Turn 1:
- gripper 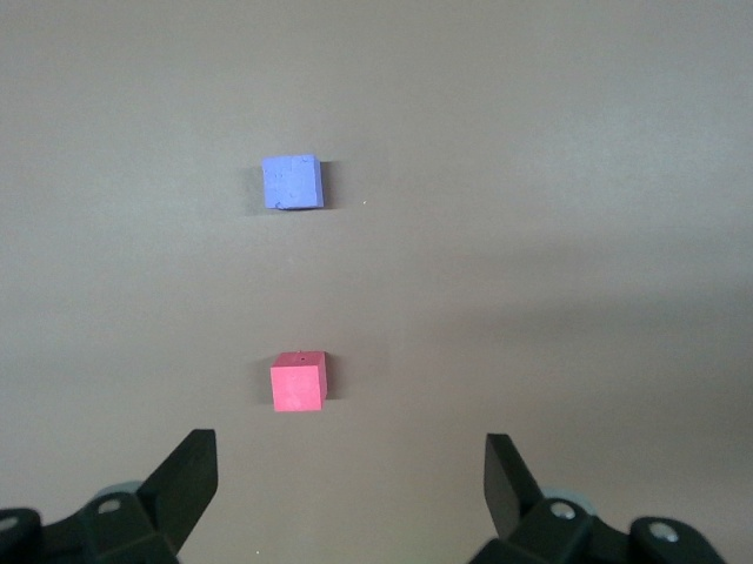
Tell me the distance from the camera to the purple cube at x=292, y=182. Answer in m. The depth is 0.532 meters.
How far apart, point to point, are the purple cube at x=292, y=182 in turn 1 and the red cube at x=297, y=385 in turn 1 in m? 0.247 meters
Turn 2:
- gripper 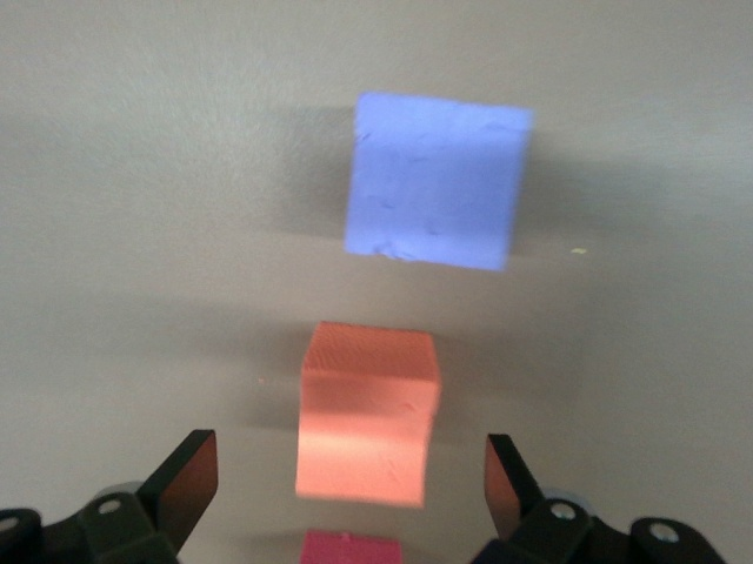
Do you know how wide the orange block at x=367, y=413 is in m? I'd put it at 0.057 meters.
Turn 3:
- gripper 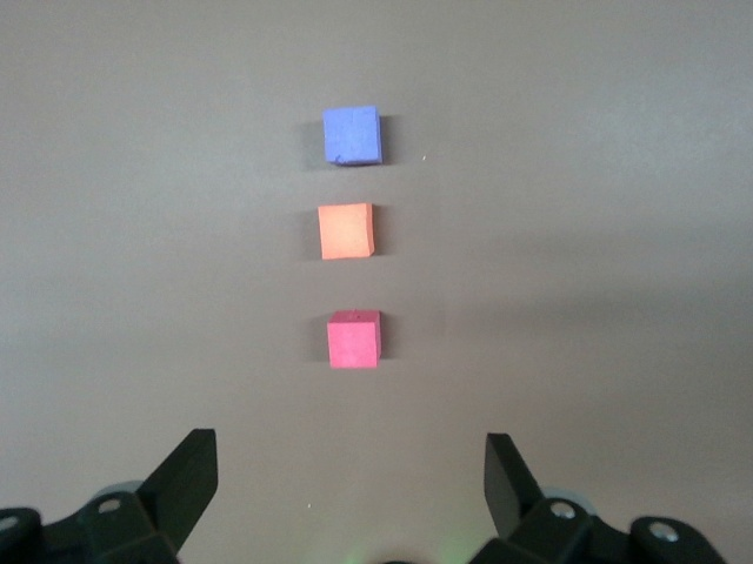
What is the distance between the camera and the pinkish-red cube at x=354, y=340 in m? Somewhere near 0.569 meters.
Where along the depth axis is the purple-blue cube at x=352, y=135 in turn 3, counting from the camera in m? Close to 0.522 meters.
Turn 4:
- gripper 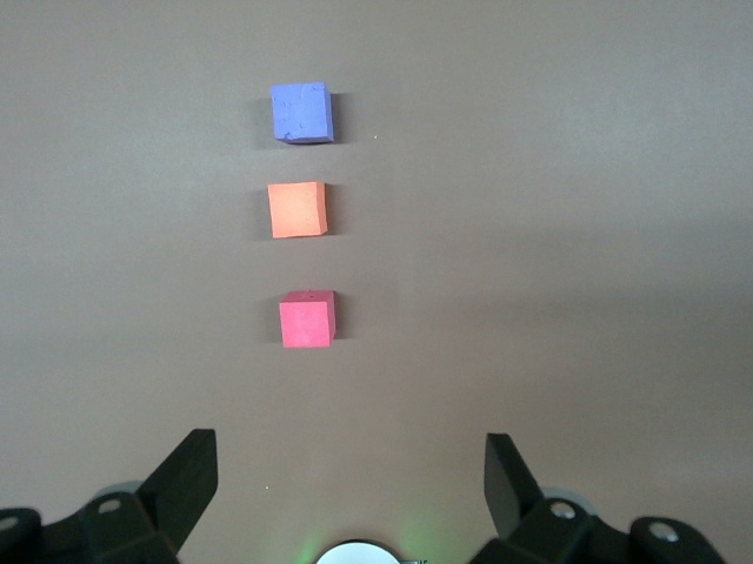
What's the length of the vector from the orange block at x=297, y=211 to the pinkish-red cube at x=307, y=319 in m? That's roughly 0.135 meters.
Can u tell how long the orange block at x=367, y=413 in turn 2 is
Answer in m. I'd say 0.083 meters.
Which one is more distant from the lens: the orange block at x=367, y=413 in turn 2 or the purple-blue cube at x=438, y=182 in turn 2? Probably the orange block.
